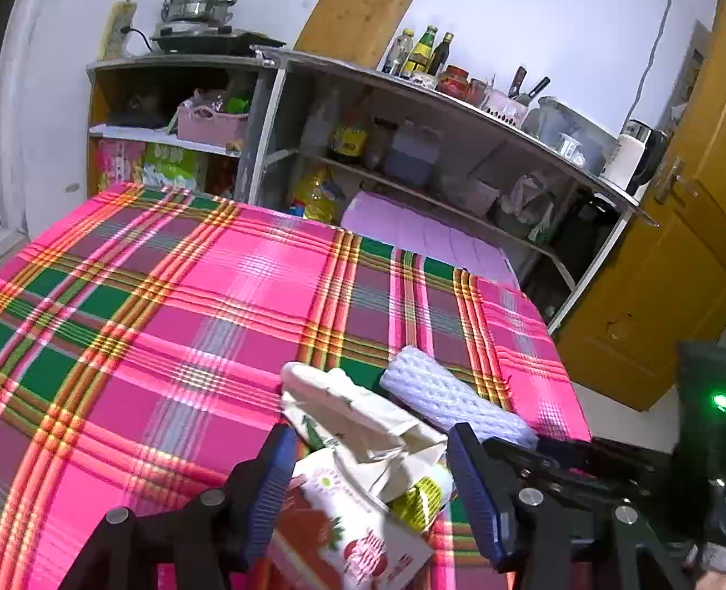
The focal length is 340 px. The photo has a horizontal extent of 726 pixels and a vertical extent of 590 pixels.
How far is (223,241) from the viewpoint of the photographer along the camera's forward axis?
12.36 inches

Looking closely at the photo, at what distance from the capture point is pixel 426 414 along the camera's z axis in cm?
19.6

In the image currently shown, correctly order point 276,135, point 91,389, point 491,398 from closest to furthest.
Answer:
point 91,389 → point 491,398 → point 276,135

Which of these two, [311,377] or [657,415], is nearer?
[311,377]

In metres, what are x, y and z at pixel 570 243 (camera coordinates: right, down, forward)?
(0.752, -0.214, 1.077)

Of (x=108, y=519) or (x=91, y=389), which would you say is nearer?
(x=108, y=519)

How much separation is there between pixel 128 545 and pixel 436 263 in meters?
0.390

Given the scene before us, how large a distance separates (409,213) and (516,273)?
622 millimetres

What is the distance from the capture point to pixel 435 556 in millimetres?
139

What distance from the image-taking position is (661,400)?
1392 millimetres

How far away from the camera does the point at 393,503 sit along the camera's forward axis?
0.137 meters

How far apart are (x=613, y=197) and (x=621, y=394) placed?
0.974m

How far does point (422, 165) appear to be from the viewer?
3.549ft

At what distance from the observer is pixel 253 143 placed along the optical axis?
0.829 m

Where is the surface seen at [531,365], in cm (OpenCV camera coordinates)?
(16.8, 6.6, 30.5)

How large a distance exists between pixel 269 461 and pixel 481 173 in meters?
1.314

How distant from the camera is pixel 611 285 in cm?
96.9

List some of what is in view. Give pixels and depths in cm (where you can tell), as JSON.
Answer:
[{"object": "crumpled paper bag", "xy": [361, 425], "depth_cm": 15.7}, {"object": "strawberry carton", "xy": [351, 541], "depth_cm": 11.1}, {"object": "yellow door", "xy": [712, 229]}, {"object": "table", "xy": [100, 341], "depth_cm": 18.0}]
